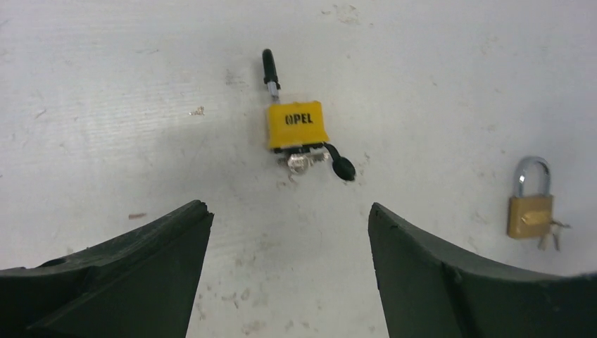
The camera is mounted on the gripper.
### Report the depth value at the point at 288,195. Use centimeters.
27.2cm

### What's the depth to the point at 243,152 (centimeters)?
25.4cm

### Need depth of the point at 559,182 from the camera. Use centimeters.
40.6cm

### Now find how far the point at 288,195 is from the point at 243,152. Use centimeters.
5.5cm

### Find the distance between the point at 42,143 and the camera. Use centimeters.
20.6cm

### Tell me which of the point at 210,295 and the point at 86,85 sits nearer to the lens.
the point at 86,85

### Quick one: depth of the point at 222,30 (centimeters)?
23.9cm

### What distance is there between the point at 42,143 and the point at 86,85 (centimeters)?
4.9cm

